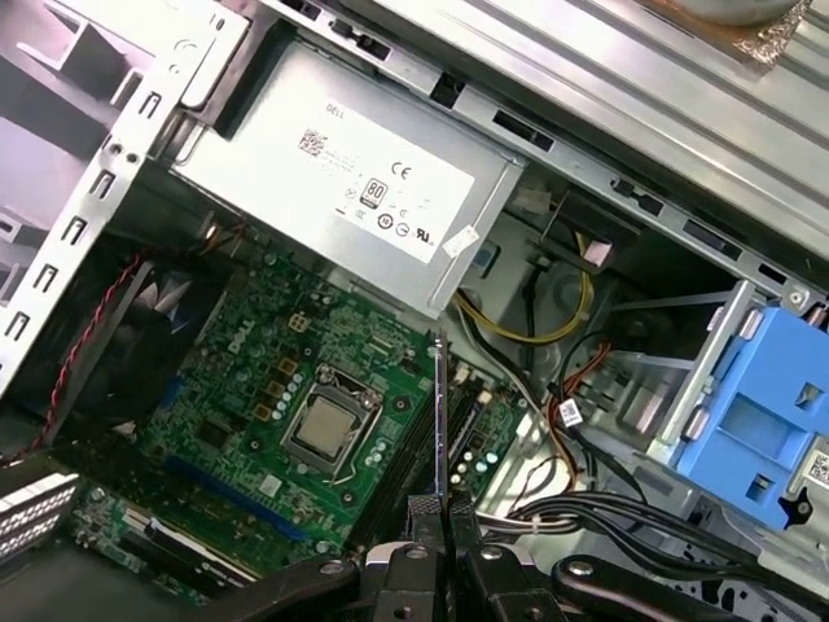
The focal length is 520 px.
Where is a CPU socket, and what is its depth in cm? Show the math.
Pixel: (341, 408)
Edges: (311, 465), (354, 380)
Size in pixels = √((354 − 311)² + (465 − 380)²) = 95 px
True size ≈ 6.6 cm
Distance from the camera = focal length × true size ÷ size in pixels = 520 × 6.6 ÷ 95 = 36.1 cm
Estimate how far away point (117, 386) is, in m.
0.26
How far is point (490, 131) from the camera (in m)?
0.21
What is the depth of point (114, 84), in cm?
37.3
